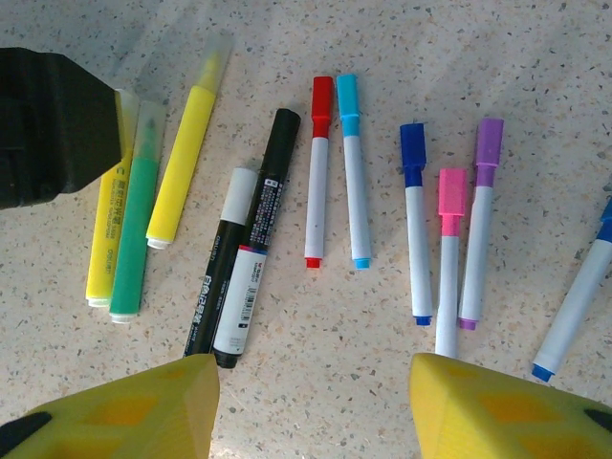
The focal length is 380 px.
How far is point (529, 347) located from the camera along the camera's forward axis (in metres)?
0.18

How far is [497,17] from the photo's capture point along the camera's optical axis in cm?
20.7

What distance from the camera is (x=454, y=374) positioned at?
76 millimetres

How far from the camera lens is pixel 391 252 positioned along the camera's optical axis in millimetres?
202

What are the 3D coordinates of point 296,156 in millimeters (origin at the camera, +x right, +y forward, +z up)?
(-6, 218, 45)

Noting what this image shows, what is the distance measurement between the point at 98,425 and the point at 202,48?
23.5cm

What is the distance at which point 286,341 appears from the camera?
206mm

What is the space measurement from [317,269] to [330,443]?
0.09 metres

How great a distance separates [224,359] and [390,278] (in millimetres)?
98

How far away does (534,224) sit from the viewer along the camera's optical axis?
19.0 cm

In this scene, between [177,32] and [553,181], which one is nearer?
[553,181]

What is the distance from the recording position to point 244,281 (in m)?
0.20

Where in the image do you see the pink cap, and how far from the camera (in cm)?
[451, 190], 19.0 cm

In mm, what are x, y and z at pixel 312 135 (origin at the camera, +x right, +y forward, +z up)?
(3, 218, 57)

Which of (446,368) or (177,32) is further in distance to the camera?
(177,32)

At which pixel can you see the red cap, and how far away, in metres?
[323,97], 0.208 metres

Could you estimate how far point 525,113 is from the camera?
198 millimetres

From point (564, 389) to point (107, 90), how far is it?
26.7 centimetres

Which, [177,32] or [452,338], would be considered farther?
[177,32]
